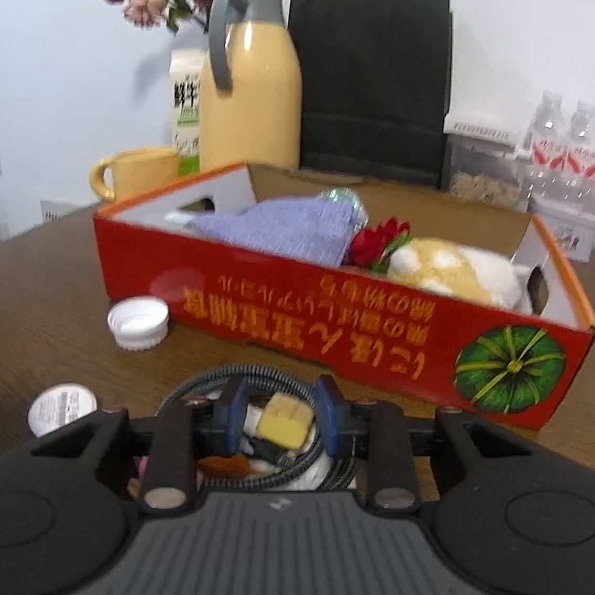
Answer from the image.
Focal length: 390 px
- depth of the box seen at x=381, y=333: 8 in
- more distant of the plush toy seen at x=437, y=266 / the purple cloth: The purple cloth
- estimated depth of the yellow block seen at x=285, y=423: 6 in
